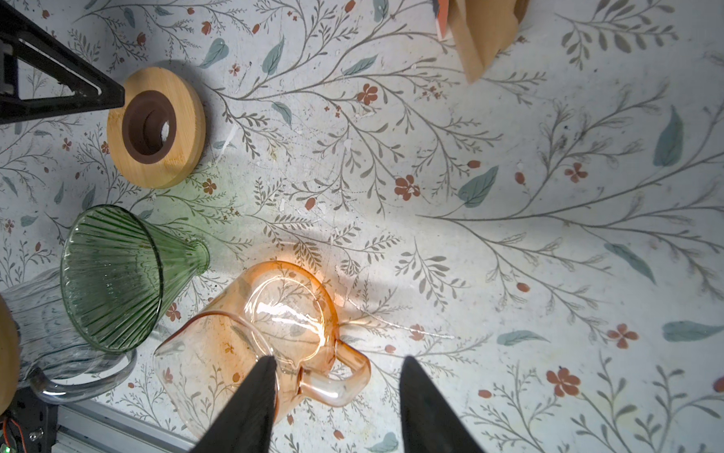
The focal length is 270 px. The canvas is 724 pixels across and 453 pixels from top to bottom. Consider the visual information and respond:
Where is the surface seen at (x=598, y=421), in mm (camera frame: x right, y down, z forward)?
(155, 121, 203)

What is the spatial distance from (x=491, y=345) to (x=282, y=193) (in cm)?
19.6

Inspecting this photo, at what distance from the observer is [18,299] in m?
0.20

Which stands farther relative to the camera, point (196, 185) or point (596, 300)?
point (196, 185)

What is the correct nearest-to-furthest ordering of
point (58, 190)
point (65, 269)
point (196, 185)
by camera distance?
point (65, 269) → point (196, 185) → point (58, 190)

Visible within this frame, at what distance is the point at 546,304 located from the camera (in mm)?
203

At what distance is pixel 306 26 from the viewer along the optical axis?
0.22 metres

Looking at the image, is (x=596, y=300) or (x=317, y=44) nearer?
(x=596, y=300)

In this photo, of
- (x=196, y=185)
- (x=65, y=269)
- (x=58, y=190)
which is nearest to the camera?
(x=65, y=269)

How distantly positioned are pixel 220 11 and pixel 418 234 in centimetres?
25.7

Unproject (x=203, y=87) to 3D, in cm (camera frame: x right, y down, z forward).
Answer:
(-15.0, -12.3, 24.1)

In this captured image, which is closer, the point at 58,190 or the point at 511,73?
the point at 511,73

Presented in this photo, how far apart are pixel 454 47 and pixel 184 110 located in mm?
220

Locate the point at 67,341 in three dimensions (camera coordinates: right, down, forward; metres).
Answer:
(-0.244, 0.089, 0.210)

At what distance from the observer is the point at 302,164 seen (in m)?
0.23

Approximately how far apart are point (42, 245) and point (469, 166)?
463 millimetres

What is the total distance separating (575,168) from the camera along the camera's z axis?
195mm

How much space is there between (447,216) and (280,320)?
0.532 feet

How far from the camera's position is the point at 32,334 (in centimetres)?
19.2

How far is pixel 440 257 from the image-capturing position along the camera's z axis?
214 mm

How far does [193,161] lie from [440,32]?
221mm

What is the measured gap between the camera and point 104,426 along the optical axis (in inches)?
11.23

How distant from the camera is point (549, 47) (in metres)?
0.19
